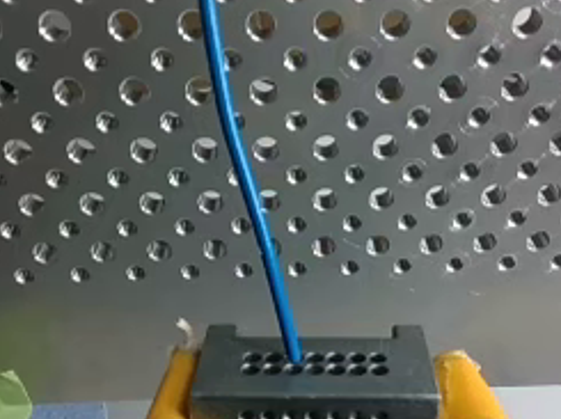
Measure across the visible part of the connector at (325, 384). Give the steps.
Actual size ≈ 4.0 cm
Endpoints: (193, 384), (433, 384)
Apparent size = 433 - 193 = 240 px
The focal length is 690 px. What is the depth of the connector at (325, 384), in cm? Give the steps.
Distance = focal length × actual size / apparent size = 690 × 4.0 / 240 = 11.5 cm
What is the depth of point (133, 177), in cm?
23.3
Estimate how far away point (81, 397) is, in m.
0.29
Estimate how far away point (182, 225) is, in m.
0.25
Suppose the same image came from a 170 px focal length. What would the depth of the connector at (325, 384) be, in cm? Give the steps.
Distance = focal length × actual size / apparent size = 170 × 4.0 / 240 = 2.8 cm
